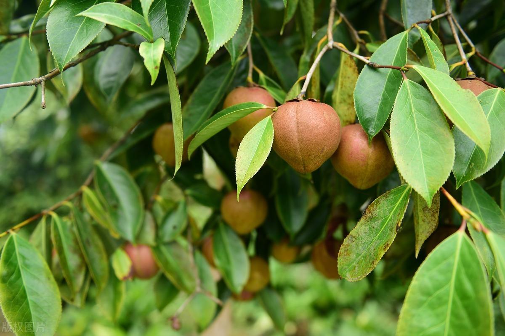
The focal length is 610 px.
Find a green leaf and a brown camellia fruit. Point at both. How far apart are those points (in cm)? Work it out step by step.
Green leaf: at (421, 140), depth ~ 37.6 cm
Brown camellia fruit: at (306, 134), depth ~ 40.4 cm
Difference in the image plane ~ 6.9 cm
Depth difference = 40.4 - 37.6 = 2.8 cm
Total distance = sqrt(difference in the image plane**2 + depth difference**2) = sqrt(6.9**2 + 2.8**2) = 7.4 cm
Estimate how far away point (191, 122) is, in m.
0.50
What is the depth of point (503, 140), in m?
0.39
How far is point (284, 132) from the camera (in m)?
0.41
